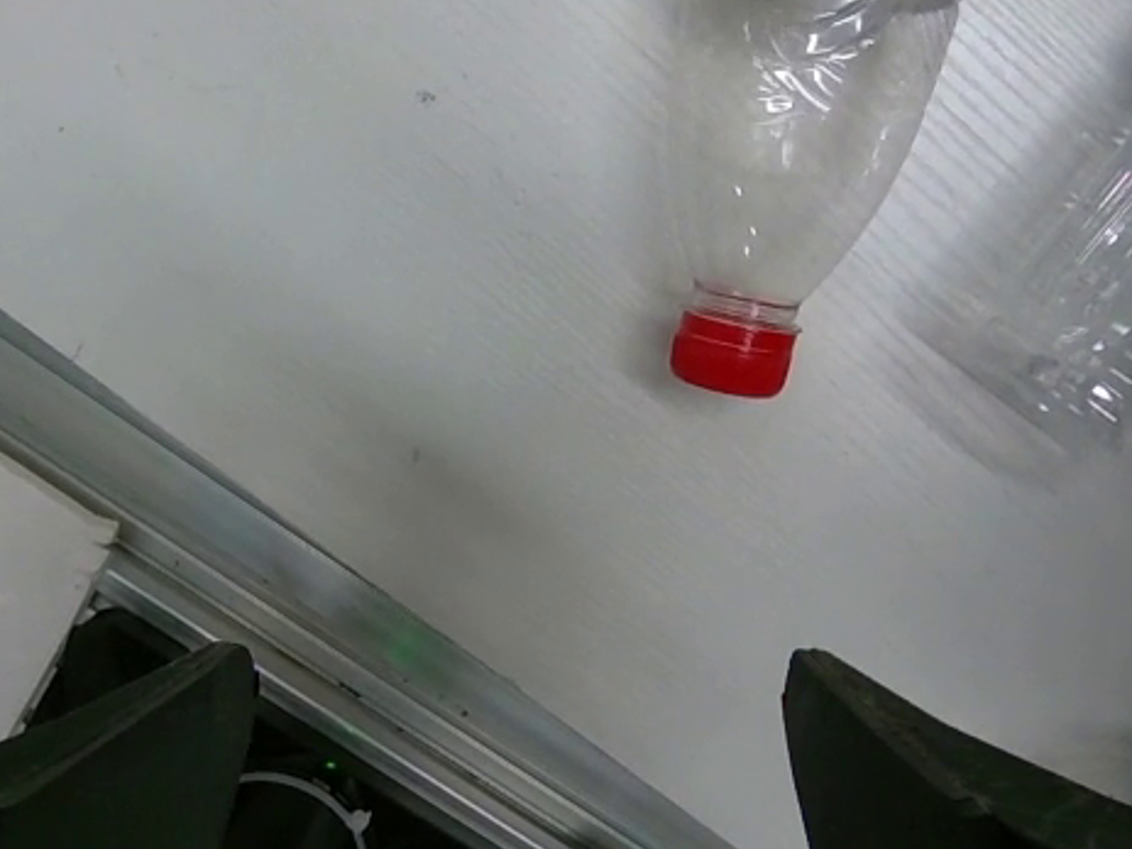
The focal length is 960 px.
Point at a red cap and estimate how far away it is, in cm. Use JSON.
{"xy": [727, 355], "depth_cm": 24.4}
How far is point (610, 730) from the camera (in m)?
0.337
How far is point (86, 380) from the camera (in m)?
0.310
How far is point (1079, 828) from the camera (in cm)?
7.9
